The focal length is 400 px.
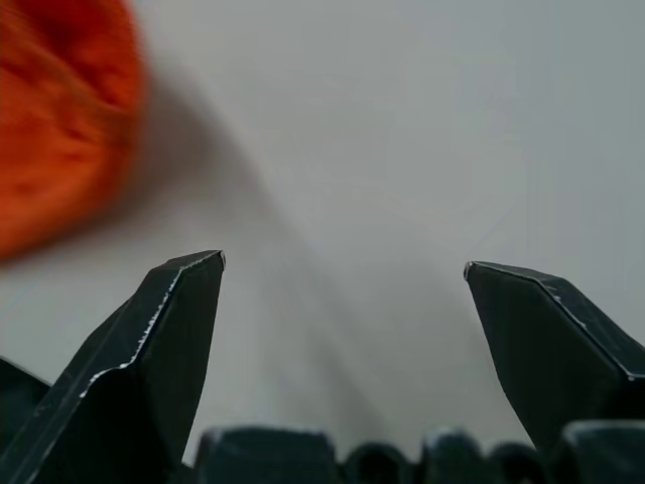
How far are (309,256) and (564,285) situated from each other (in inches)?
4.69

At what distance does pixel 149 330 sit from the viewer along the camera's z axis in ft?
0.197

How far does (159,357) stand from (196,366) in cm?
1.6

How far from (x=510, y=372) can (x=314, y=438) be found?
0.048 meters

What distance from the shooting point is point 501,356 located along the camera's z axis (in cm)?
8.5

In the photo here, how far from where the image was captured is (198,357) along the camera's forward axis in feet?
0.253

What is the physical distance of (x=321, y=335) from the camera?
0.160m

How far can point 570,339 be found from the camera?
0.209ft

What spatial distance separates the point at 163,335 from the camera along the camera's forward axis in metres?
0.062

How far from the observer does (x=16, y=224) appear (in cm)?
17.6

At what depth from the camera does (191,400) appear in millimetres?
73

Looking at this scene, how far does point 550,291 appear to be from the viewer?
0.070m

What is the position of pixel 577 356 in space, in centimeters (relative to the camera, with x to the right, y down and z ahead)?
(4.1, 1.8, 6.2)

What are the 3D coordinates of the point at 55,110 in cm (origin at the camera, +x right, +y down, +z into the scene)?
(-12.4, -6.1, 18.6)

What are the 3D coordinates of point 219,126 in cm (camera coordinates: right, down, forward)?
(-5.4, -6.1, 21.4)
